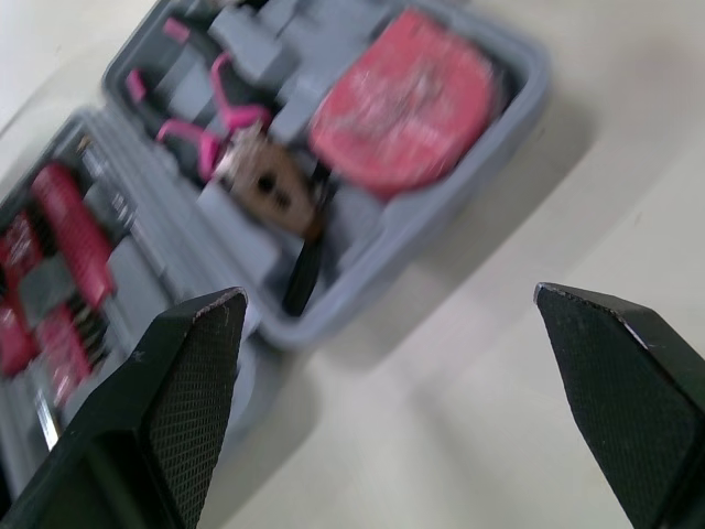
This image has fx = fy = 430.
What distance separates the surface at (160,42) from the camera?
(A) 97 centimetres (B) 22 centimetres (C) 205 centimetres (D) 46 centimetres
B
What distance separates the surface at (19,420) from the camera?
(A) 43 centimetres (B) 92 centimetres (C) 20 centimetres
C
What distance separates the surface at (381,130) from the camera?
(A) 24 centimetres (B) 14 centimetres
B
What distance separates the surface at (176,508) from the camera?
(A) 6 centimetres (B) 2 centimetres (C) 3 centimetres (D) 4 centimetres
A
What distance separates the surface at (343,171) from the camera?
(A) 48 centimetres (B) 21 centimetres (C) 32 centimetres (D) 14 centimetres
D
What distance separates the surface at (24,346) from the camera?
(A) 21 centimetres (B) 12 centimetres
A
